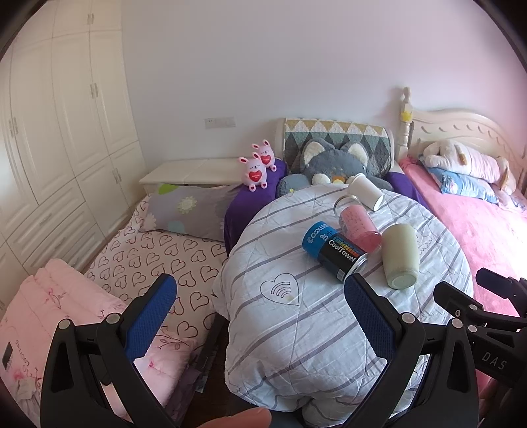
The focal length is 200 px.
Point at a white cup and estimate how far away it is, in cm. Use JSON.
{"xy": [368, 194], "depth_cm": 45.9}
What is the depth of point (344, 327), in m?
0.247
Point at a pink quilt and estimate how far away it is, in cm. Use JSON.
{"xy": [167, 361], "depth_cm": 43.3}
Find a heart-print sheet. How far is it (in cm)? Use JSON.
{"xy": [134, 257], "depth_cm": 98.5}
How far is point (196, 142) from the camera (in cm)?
154.4
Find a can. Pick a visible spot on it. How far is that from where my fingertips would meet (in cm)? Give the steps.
Where the fingertips would meet: pixel (258, 269), depth ≈ 13.1 cm
Can: pixel (343, 257), depth ≈ 29.4 cm
Forward = object depth - fingertip depth = 29.4 - 13.1 = 16.3 cm
Right of the fingertips ≈ 13.2 cm
Down from the fingertips ≈ 3.0 cm
Straight-line distance = √(forward² + right² + down²) = √(16.3² + 13.2² + 3.0²) = 21.2 cm
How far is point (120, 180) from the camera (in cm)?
154.2
